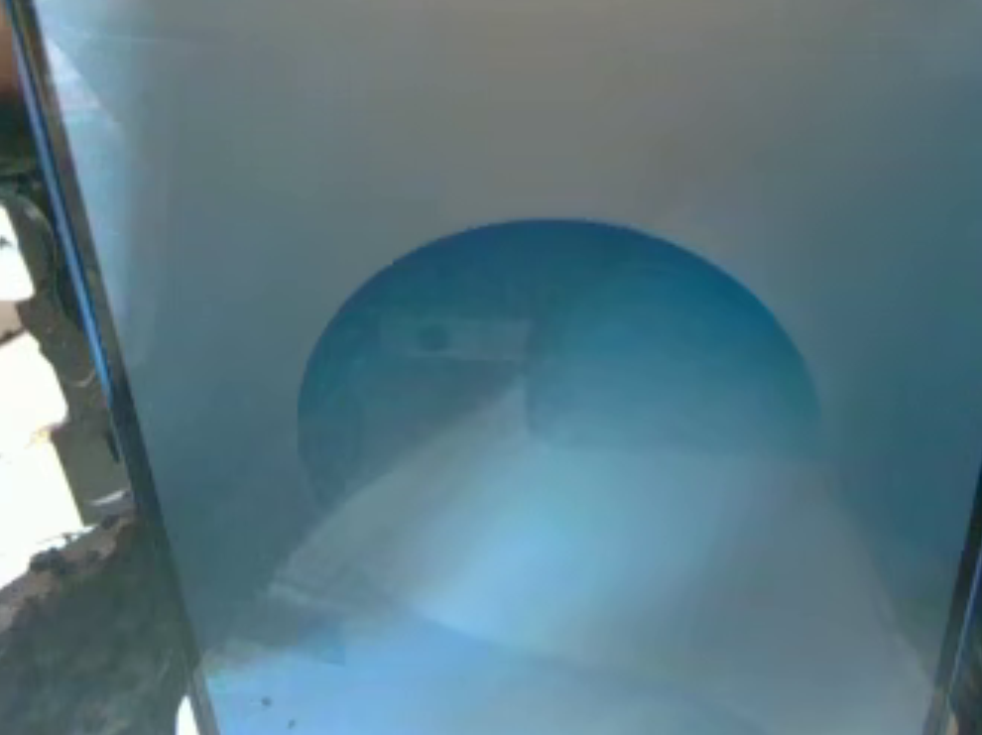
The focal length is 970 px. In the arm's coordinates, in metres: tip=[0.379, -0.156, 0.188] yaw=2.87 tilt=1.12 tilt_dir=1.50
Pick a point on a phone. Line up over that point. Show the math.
Phone: at (557, 290)
Spot straight below the gripper: (575, 572)
Offset right in the image ≈ 0.009 m
Offset up in the image ≈ 0.022 m
Image right, in the arm's axes = (cos(yaw), sin(yaw)) = (cos(2.87), sin(2.87)) = (-0.963, 0.268)
Image up, in the arm's axes = (-sin(yaw), cos(yaw)) = (-0.268, -0.963)
Move = offset right * image right + offset up * image up = 0.009 * (-0.963, 0.268) + 0.022 * (-0.268, -0.963) = (-0.015, -0.019) m
New position = tip + move = (0.379, -0.156) + (-0.015, -0.019) = (0.364, -0.175) m
Length of the move = sqrt((-0.015)^2 + (-0.019)^2) = 0.024 m
Lined up already (within 0.02 m)? 0.024 >= 0.02, so no
